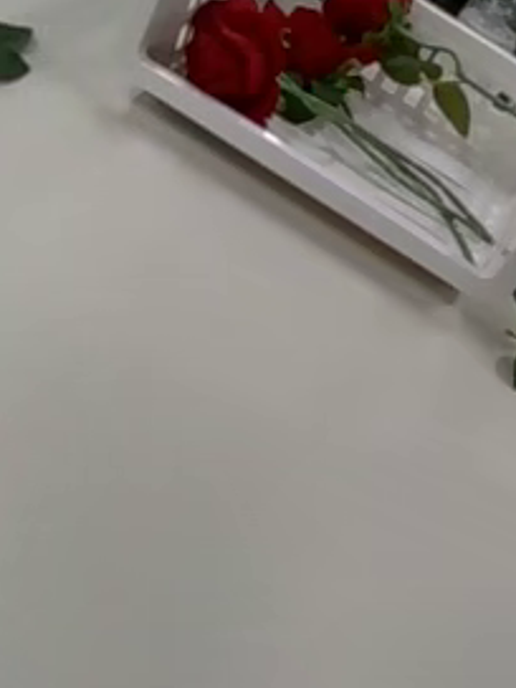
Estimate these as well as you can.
Q1. What is the distance between the camera and the spot at pixel x=375, y=74? (Unit: m)
A1. 0.948 m

Q2. How far is the spot at pixel x=461, y=641 from the red flowers located at x=287, y=41? (Unit: m)
A2. 0.537 m

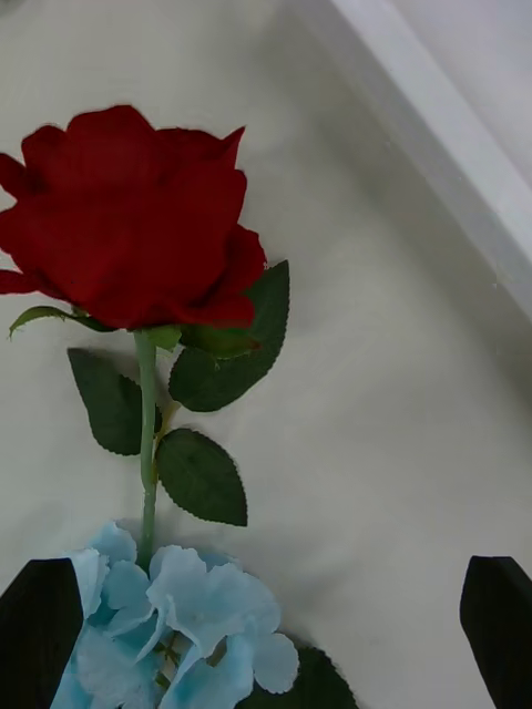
Q3. What is the distance between the camera and the blue flower located at x=178, y=620? (Unit: m)
A3. 0.177 m

Q4. How far is the blue flower located at x=178, y=620 from the spot at pixel x=316, y=659? (Unit: m)
A4. 0.097 m

